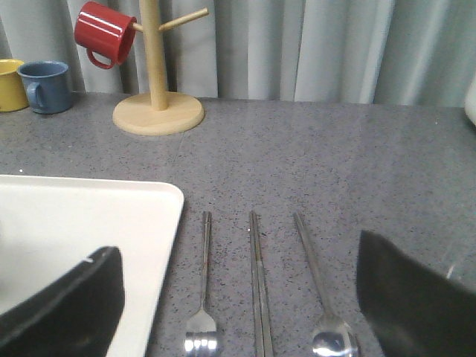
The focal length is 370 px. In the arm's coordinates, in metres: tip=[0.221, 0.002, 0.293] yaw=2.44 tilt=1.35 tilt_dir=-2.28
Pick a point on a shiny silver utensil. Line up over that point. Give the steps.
Shiny silver utensil: at (335, 338)
Going straight down, the gripper lands: below the image
Offset right in the image ≈ 0.072 m
Offset up in the image ≈ 0.094 m
Image right, in the arm's axes = (cos(yaw), sin(yaw)) = (cos(2.44), sin(2.44)) = (-0.764, 0.645)
Image up, in the arm's axes = (-sin(yaw), cos(yaw)) = (-0.645, -0.764)
Move = offset right * image right + offset up * image up = 0.072 * (-0.764, 0.645) + 0.094 * (-0.645, -0.764) = (-0.116, -0.025) m
Target = tip + move = (0.221, 0.002) + (-0.116, -0.025) = (0.105, -0.023) m
Length of the move = sqrt((-0.116)^2 + (-0.025)^2) = 0.119 m
Lined up already (within 0.02 m)? 0.119 >= 0.02, so no
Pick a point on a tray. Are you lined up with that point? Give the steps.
Tray: at (56, 219)
Going straight down, the gripper lands: below the image
Offset right in the image ≈ -0.198 m
Offset up in the image ≈ 0.222 m
Image right, in the arm's axes = (cos(yaw), sin(yaw)) = (cos(2.44), sin(2.44)) = (-0.764, 0.645)
Image up, in the arm's axes = (-sin(yaw), cos(yaw)) = (-0.645, -0.764)
Move = offset right * image right + offset up * image up = -0.198 * (-0.764, 0.645) + 0.222 * (-0.645, -0.764) = (0.008, -0.297) m
Target = tip + move = (0.221, 0.002) + (0.008, -0.297) = (0.229, -0.295) m
Length of the move = sqrt(0.008^2 + (-0.297)^2) = 0.297 m
Lined up (within 0.02 m)? 0.297 >= 0.02, so no
